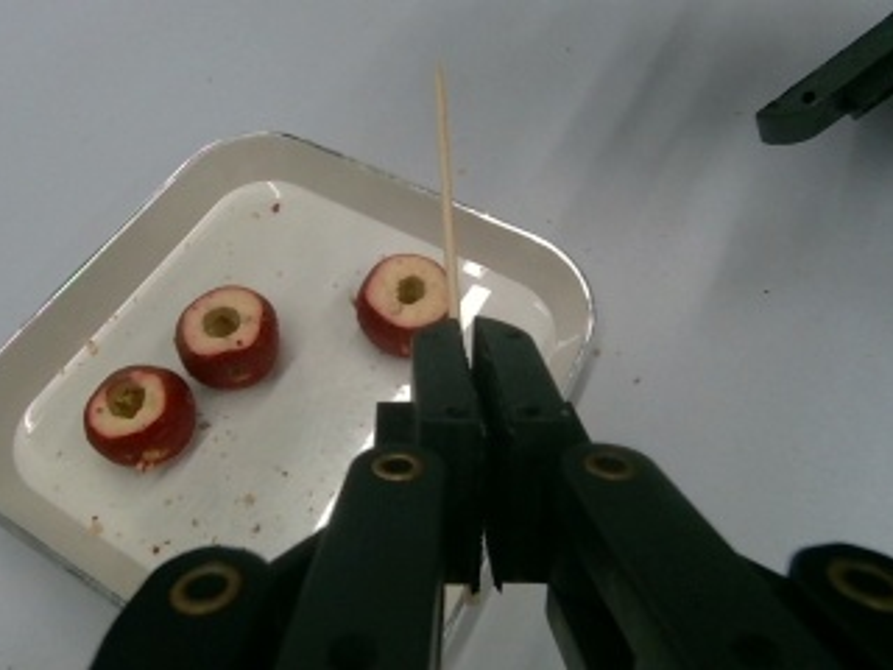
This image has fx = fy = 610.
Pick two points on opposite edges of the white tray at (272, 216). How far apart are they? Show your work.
Real size ≈ 15.0 cm
Edge pixels: (47, 553), (405, 185)
Size in pixels = sqrt((405 - 47)^2 + (553 - 185)^2) = 513 px
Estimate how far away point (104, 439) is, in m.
0.161
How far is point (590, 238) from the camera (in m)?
0.219
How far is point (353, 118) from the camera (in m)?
0.252
